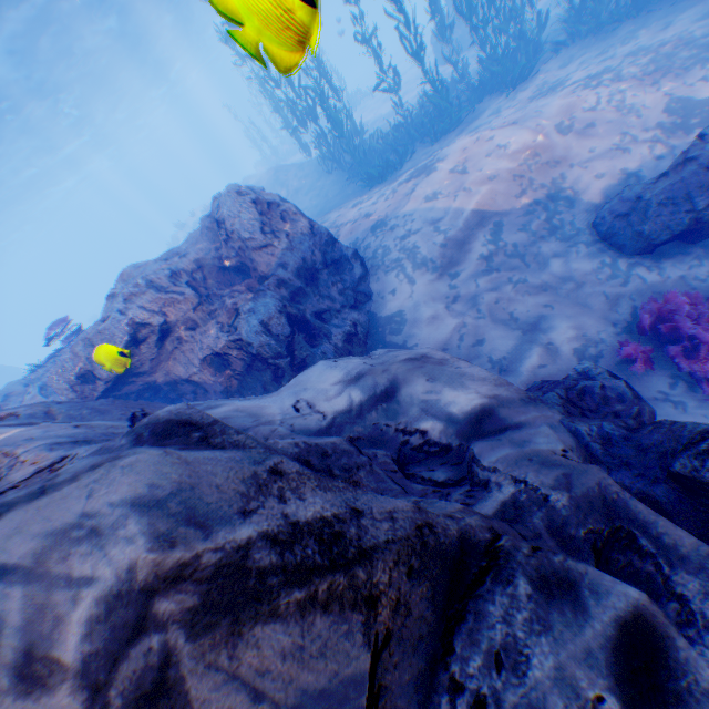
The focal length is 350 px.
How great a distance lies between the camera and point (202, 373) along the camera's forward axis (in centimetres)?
656

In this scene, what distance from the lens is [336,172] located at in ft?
51.9

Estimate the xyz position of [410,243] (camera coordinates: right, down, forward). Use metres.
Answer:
(1.18, -2.35, 7.49)

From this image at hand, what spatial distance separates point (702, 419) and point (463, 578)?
4.76 metres

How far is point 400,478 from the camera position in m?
3.08

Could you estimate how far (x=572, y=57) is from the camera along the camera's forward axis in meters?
10.8

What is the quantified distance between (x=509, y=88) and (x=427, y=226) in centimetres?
879

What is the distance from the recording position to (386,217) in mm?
8609

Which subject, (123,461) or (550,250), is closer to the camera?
(123,461)

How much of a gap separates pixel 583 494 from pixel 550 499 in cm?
20

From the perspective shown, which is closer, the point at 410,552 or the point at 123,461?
the point at 123,461

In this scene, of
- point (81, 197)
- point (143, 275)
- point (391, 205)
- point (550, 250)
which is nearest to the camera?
point (550, 250)

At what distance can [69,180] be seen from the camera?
45.0m

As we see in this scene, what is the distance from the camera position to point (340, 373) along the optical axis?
418 centimetres

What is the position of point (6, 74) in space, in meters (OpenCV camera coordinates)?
(-17.81, -14.30, 18.12)

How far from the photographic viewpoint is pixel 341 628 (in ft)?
4.06

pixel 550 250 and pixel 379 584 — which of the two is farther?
pixel 550 250

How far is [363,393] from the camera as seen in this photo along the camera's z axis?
3848 millimetres

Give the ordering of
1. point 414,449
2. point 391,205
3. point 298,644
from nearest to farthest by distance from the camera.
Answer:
point 298,644 < point 414,449 < point 391,205

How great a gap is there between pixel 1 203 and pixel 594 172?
47468mm

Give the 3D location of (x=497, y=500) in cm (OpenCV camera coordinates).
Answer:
(101, 103, 250)

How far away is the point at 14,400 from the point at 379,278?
9227mm

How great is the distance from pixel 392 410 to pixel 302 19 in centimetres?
307
